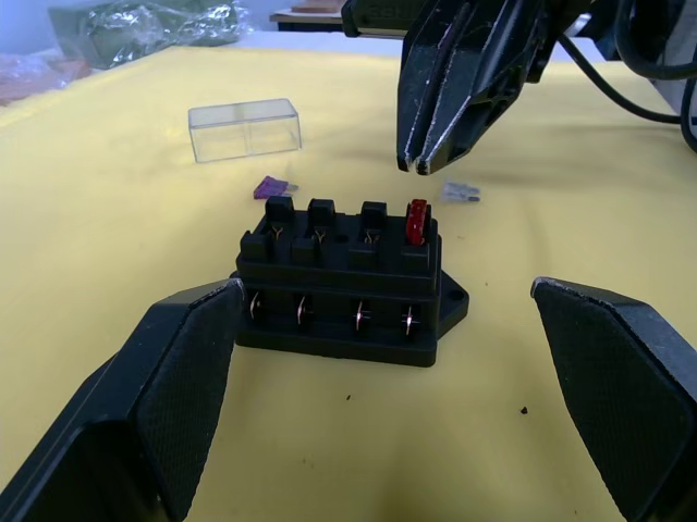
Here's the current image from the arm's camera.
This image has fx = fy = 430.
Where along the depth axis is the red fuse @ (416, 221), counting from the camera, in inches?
Approximately 5.0 in.
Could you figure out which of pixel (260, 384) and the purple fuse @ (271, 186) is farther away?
The purple fuse @ (271, 186).
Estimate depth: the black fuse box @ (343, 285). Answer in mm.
Approximately 130 mm.
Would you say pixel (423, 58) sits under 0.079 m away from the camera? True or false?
False.
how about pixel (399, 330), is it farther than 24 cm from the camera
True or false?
False.
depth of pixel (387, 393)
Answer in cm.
Approximately 12.4 cm.
